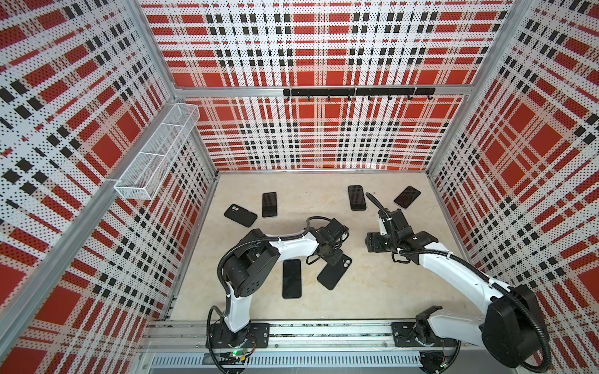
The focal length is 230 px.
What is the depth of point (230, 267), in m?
0.508
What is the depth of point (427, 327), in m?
0.646
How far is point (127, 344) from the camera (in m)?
0.691
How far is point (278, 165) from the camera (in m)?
1.272
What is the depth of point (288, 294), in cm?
82.5
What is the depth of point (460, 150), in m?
1.027
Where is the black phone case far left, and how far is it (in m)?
(237, 213), 1.067 m
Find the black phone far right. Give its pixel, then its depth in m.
(408, 196), 1.157 m
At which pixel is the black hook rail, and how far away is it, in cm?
(288, 93), 89.5 cm
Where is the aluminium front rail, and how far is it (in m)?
(177, 335), 0.764 m
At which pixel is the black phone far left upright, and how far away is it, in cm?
(270, 204), 121.8 cm
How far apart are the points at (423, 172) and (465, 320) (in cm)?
86.6
